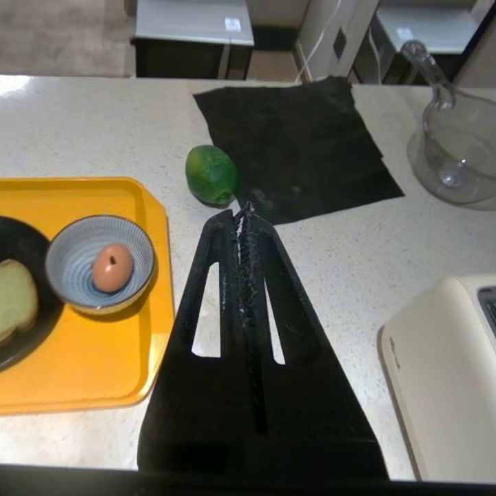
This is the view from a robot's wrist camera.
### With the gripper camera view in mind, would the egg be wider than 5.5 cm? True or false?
false

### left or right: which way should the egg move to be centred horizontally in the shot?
right

